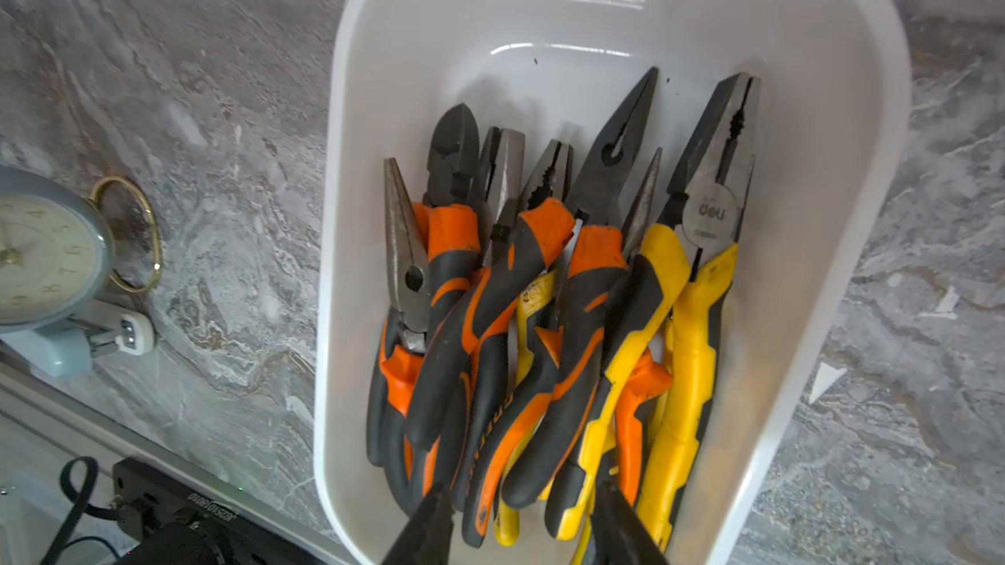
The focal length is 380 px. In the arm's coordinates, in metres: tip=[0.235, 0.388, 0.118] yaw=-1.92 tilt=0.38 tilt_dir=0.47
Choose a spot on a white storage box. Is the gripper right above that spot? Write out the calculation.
White storage box: pixel (523, 33)
Where the gripper would land: (565, 418)
Gap right in the image ≈ -0.033 m
Gap up in the image ≈ 0.136 m
Image right, in the arm's axes = (cos(yaw), sin(yaw)) = (cos(-1.92), sin(-1.92)) = (-0.342, -0.940)
Image up, in the arm's axes = (-sin(yaw), cos(yaw)) = (0.940, -0.342)
Move = gap right × image right + gap up × image up = -0.033 × (-0.342, -0.940) + 0.136 × (0.940, -0.342) = (0.139, -0.015) m
New position = tip + move = (0.235, 0.388) + (0.139, -0.015) = (0.374, 0.373) m
Length of the move = √(0.139² + (-0.015)²) = 0.140 m
Lined up (within 0.02 m)? 0.140 ≥ 0.02, so no
